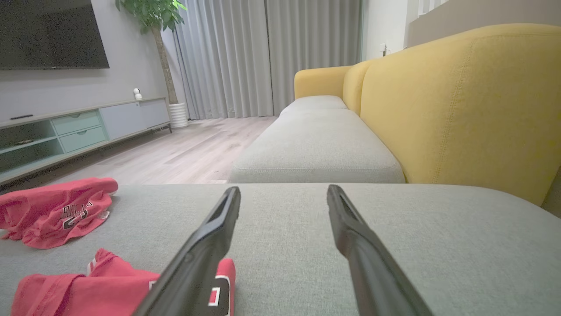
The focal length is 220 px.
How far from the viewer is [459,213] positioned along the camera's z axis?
1.087 feet

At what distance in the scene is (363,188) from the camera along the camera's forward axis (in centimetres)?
44.4

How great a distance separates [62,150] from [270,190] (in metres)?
2.235

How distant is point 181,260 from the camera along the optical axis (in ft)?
0.233

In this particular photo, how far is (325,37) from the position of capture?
3.286 m

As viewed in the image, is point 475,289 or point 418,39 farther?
point 418,39

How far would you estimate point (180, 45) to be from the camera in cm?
366.0

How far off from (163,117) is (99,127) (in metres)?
0.938

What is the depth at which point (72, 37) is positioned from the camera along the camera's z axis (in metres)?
1.995

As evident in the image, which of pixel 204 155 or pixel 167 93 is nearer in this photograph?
pixel 204 155

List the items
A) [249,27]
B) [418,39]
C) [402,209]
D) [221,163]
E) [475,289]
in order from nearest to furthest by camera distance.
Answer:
[475,289]
[402,209]
[418,39]
[221,163]
[249,27]

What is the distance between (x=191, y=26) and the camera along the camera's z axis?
3520 millimetres

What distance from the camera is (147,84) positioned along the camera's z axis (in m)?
3.093

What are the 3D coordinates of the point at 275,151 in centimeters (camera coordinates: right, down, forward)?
(-1.9, -8.4, 75.5)

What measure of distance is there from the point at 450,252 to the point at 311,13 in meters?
3.873

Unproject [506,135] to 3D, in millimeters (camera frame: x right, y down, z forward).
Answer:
(505, -88, 461)

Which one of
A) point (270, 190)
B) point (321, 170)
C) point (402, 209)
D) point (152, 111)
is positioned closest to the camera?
point (402, 209)

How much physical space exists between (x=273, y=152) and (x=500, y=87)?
1.929ft

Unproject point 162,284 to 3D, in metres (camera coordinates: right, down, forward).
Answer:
(-0.035, 0.032, 0.063)

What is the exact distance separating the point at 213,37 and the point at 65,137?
107.83 inches

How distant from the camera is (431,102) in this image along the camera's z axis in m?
0.541

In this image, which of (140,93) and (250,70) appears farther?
(250,70)

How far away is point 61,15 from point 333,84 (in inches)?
112.20
